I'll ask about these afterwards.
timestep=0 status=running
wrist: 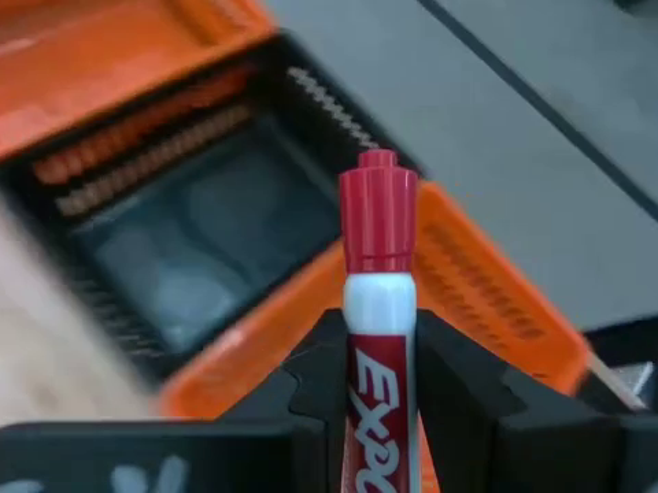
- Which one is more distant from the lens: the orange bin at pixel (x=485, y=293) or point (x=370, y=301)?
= orange bin at pixel (x=485, y=293)
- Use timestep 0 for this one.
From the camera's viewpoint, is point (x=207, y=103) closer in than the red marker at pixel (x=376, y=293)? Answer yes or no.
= No.
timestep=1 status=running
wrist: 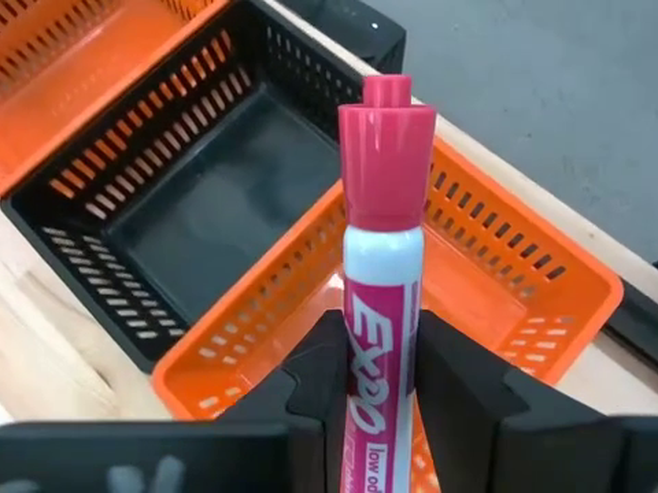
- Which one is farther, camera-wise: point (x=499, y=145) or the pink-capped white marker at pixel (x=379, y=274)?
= point (x=499, y=145)
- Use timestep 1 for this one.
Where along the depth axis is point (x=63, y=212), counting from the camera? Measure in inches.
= 8.7
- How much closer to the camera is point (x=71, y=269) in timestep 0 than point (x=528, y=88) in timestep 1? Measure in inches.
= 39.3
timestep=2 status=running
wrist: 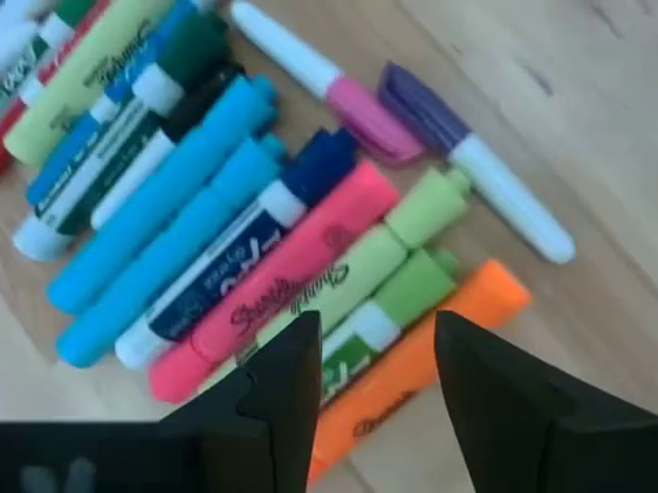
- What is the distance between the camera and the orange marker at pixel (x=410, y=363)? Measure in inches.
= 5.8
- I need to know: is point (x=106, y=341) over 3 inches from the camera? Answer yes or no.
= Yes.
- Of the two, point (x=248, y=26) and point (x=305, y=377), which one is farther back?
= point (x=248, y=26)
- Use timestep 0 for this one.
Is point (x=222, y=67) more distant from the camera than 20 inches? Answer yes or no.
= No.
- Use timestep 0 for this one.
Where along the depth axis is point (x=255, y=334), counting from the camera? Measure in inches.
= 6.8
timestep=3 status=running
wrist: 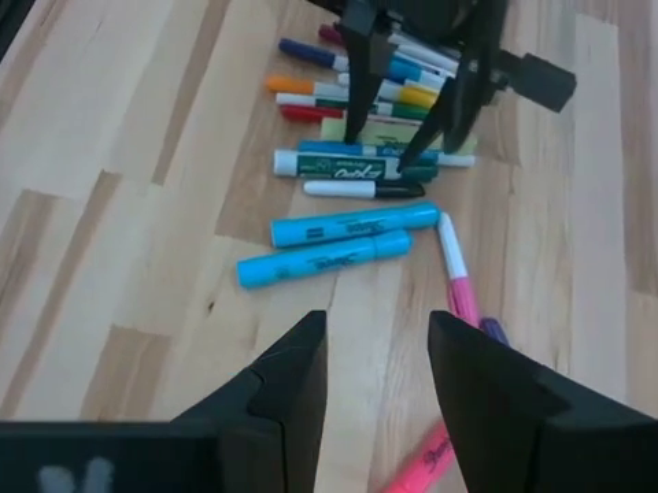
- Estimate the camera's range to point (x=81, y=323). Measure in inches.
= 11.0
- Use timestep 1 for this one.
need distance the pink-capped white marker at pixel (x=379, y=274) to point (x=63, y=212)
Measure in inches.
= 7.8
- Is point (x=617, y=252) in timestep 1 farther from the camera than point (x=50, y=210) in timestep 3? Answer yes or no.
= No.
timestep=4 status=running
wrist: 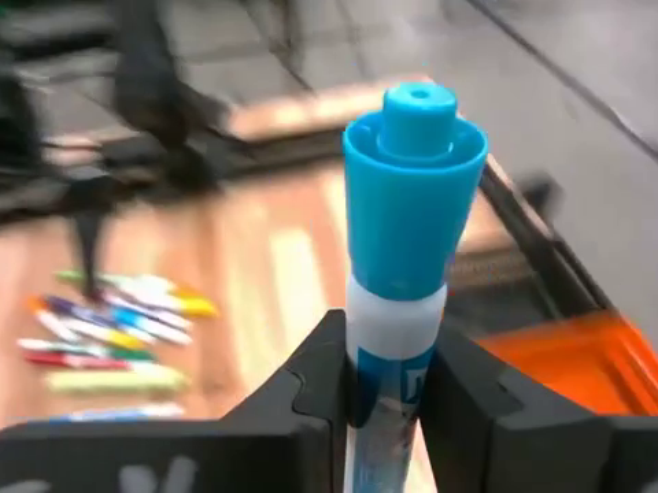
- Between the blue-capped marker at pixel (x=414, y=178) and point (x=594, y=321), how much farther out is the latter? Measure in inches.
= 12.1
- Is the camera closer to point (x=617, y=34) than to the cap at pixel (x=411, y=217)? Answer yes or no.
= No.
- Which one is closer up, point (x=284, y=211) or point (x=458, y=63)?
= point (x=284, y=211)
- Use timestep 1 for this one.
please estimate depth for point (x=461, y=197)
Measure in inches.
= 7.8
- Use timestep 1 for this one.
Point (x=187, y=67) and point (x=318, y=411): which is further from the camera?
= point (x=187, y=67)
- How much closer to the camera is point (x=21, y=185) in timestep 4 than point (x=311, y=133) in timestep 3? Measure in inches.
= 3.5
